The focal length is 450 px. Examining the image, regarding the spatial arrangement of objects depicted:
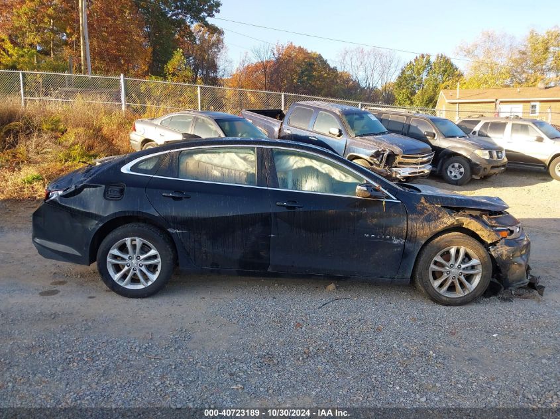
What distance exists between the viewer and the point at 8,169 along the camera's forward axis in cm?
929

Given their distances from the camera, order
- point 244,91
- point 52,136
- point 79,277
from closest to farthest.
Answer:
point 79,277 < point 52,136 < point 244,91

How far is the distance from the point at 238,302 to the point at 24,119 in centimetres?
971

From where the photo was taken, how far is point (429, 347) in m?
3.66

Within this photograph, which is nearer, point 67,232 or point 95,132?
point 67,232

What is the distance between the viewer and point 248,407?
2836 millimetres

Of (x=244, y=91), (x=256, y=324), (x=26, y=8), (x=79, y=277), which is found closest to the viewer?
(x=256, y=324)

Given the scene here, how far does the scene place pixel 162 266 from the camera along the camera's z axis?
4371 millimetres

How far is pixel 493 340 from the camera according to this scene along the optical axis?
382 centimetres

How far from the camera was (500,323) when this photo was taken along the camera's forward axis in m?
4.13

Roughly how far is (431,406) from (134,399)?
191cm

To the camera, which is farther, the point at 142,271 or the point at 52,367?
the point at 142,271

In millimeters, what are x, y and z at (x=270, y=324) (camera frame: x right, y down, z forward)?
(-89, 1028, 4008)

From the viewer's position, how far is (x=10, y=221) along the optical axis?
7066mm

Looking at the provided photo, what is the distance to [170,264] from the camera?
14.4ft

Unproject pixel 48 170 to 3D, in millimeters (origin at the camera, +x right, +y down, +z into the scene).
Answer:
(-4868, -821, 9383)

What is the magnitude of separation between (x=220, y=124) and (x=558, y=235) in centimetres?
695

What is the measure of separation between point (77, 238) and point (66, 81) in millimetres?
12365

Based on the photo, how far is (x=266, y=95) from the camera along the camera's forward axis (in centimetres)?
1789

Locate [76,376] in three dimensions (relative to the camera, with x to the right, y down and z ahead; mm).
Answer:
(-1401, 1154, 3078)

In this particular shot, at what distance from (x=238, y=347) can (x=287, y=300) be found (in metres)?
1.04

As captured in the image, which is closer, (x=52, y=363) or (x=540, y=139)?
(x=52, y=363)

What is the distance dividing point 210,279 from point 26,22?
32.0 meters
